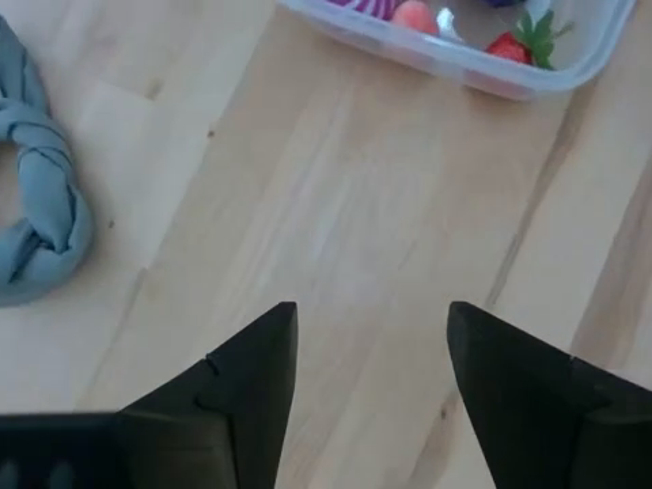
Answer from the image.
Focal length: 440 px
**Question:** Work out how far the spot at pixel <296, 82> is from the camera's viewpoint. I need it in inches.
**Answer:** about 10.6 inches

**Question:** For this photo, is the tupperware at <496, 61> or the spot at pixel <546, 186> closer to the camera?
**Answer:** the tupperware at <496, 61>

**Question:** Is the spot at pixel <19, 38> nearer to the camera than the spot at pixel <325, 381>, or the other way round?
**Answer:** the spot at pixel <325, 381>

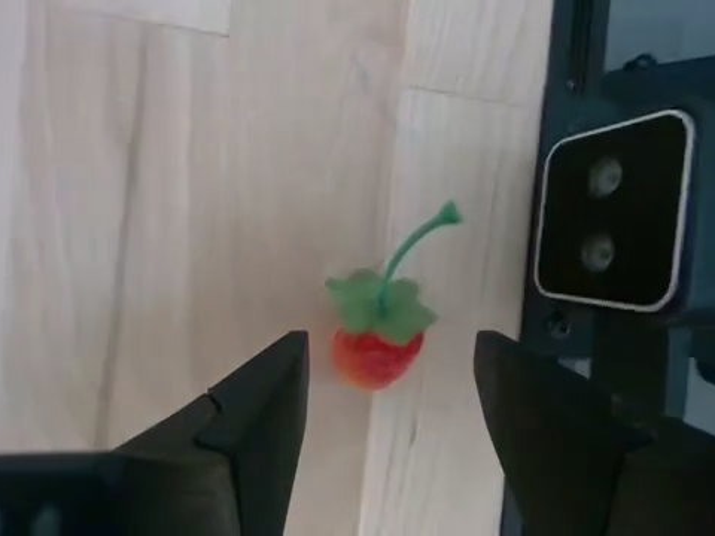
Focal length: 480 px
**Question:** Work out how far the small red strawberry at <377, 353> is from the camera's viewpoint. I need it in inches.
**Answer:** about 4.8 inches

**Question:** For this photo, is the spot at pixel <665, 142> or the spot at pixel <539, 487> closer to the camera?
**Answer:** the spot at pixel <539, 487>

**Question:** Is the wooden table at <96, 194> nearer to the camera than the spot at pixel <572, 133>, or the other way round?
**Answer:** the wooden table at <96, 194>

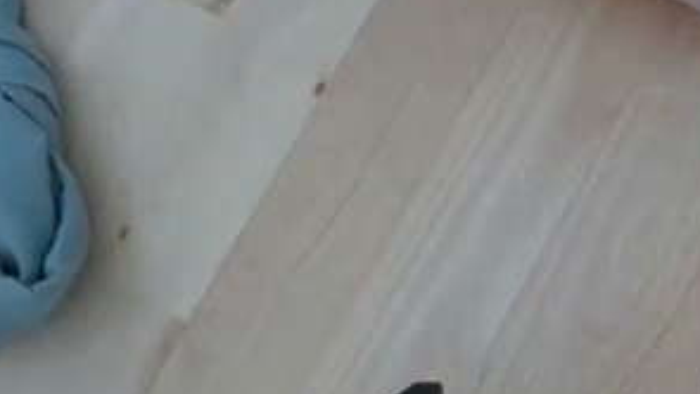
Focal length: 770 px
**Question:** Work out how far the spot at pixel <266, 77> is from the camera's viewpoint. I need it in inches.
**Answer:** about 11.2 inches

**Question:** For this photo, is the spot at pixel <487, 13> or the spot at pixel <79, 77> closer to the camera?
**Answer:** the spot at pixel <487, 13>

